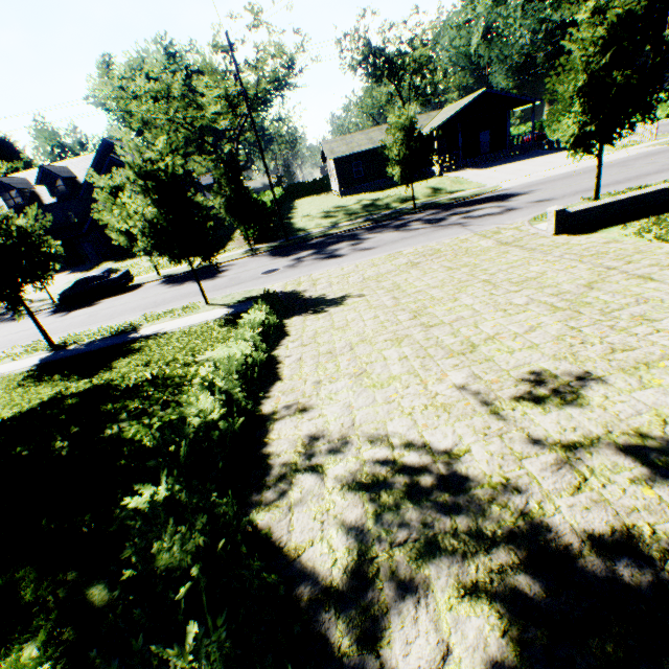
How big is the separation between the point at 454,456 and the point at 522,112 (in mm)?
99665

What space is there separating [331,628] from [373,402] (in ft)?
9.02

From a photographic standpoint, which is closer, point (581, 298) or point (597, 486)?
point (597, 486)

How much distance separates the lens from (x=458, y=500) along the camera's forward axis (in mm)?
3064

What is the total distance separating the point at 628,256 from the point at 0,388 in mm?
18359

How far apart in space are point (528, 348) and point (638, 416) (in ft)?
6.14

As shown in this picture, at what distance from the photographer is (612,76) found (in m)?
11.7

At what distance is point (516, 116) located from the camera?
258 feet

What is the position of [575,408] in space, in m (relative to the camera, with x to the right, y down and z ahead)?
(2.72, 0.83, 3.77)

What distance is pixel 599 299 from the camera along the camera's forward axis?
621 centimetres

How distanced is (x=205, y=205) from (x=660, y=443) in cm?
1417

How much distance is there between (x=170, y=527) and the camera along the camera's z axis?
278 cm

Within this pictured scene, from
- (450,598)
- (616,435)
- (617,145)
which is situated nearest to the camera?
(450,598)

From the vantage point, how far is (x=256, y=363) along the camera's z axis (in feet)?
21.9

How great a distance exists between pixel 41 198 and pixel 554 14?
83.1 metres

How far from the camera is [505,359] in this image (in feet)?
16.7

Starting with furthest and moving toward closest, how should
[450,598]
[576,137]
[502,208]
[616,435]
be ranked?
[502,208] > [576,137] > [616,435] > [450,598]

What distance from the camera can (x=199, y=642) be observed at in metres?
1.83

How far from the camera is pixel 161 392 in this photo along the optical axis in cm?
656

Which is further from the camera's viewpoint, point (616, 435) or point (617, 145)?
point (617, 145)

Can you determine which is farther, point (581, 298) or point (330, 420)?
point (581, 298)

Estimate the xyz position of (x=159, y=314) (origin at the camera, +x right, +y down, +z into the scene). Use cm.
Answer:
(-775, -90, 1480)

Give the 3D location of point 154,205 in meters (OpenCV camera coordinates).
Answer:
(-6.20, -4.44, 11.50)
